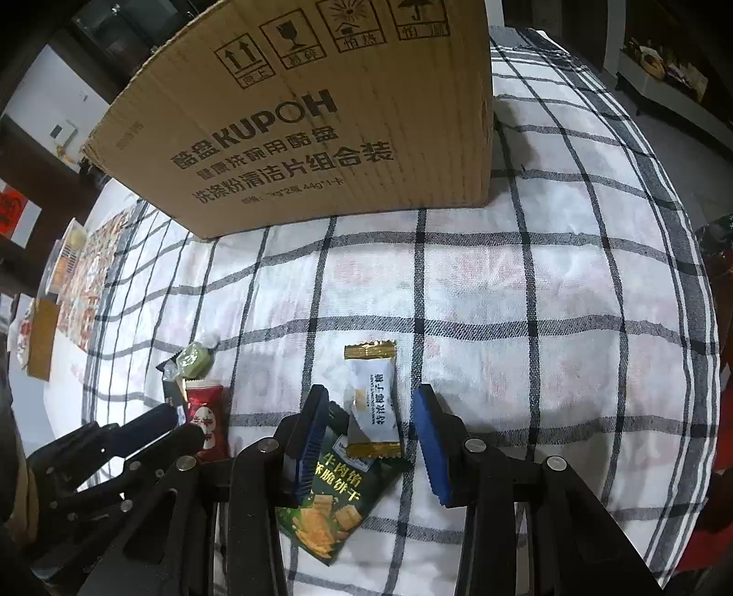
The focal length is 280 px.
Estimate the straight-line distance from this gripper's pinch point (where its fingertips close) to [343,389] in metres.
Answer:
0.022

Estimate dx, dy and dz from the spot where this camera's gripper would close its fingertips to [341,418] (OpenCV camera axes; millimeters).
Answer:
(-16, 15, 7)

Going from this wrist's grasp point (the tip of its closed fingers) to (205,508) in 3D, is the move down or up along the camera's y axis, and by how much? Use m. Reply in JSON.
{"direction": "down", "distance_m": 0.017}

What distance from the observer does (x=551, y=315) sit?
0.404ft

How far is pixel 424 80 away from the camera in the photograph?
0.244ft

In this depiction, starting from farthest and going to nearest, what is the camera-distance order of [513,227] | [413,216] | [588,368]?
[413,216] > [513,227] > [588,368]

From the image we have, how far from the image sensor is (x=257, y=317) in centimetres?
17.5

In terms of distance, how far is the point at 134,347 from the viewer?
0.721ft

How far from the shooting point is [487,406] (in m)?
0.121

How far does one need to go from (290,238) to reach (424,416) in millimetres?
148

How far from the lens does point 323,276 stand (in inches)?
6.65

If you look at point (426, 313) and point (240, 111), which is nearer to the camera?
point (240, 111)

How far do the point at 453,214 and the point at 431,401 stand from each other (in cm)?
10.9

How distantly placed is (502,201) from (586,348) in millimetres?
98

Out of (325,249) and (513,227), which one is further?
(325,249)

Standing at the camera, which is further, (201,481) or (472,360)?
(472,360)

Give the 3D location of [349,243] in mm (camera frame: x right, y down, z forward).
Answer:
(-13, -45, 171)

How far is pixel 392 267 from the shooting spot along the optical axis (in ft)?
0.515

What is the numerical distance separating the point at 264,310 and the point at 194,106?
5.15 inches

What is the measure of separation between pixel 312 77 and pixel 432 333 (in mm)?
128

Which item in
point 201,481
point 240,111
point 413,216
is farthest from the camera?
point 413,216

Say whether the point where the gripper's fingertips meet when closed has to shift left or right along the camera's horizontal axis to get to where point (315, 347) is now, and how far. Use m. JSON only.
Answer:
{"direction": "left", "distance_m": 0.032}

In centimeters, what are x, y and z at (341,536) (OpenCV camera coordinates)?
(-1.5, 11.1, 11.0)

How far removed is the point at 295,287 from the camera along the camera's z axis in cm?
17.3

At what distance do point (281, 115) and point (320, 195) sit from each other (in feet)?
0.205

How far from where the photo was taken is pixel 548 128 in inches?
6.06

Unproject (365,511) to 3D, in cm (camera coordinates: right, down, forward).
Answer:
(-0.3, 9.5, 11.3)
